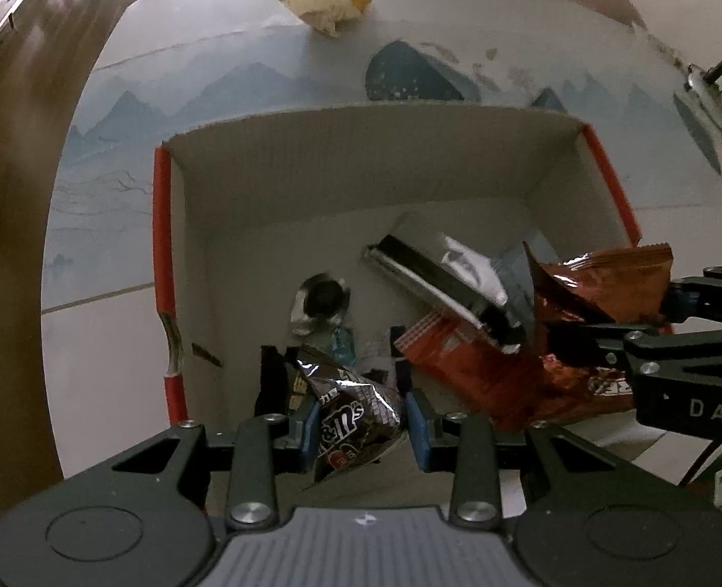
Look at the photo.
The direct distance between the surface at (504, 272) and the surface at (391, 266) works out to 7.6 centimeters.
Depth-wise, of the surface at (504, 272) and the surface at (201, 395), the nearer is the surface at (201, 395).
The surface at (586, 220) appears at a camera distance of 25.6 centimeters.
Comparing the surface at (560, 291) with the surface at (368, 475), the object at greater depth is the surface at (368, 475).
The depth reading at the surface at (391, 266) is 26.1 centimeters.
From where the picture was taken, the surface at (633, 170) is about 36.3 centimeters away.
